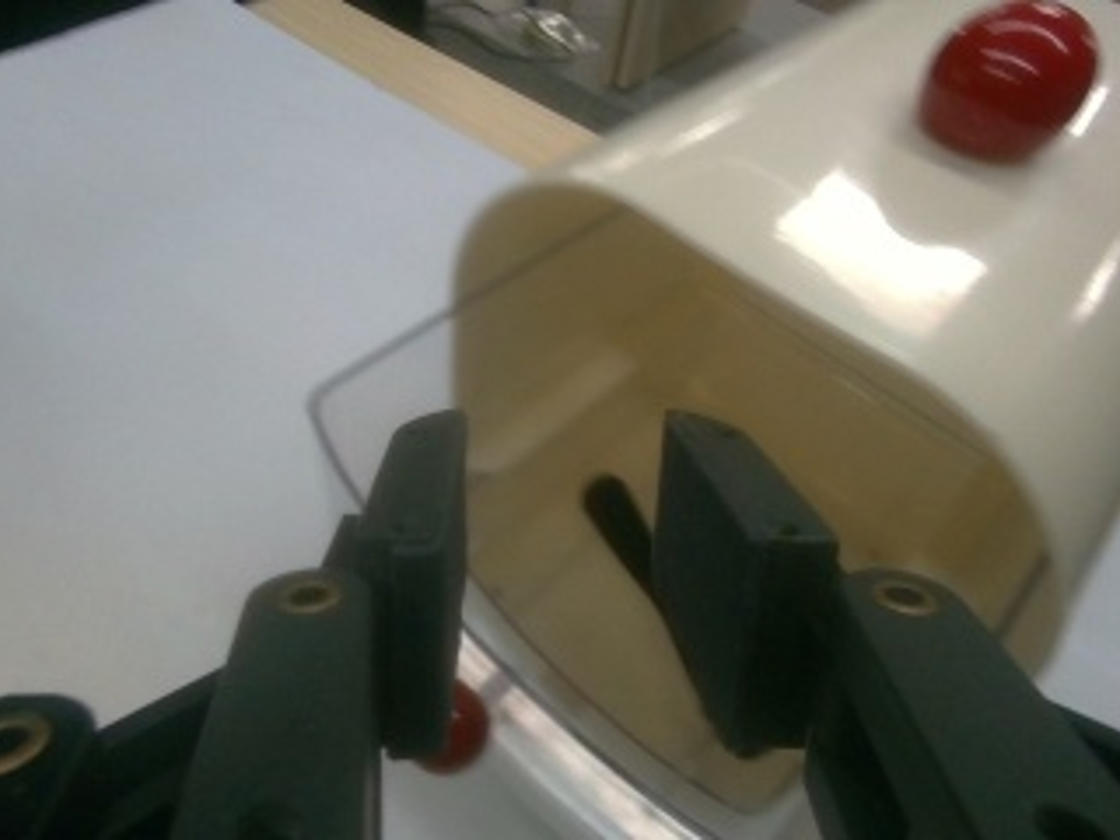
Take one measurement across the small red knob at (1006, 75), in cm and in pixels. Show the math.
True span ≈ 2.5 cm
Edge pixels: (946, 46), (1077, 111)
Span in the image = √((1077 - 946)² + (111 - 46)²) = 146 px
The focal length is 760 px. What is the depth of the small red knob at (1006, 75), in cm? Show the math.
Distance from the camera = focal length × true span / span in the image = 760 × 2.5 / 146 = 13.0 cm
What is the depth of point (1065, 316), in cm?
12.2
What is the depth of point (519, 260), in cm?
17.7
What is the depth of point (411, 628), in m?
0.074
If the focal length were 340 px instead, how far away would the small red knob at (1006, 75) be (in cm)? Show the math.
Distance from the camera = focal length × true span / span in the image = 340 × 2.5 / 146 = 5.8 cm
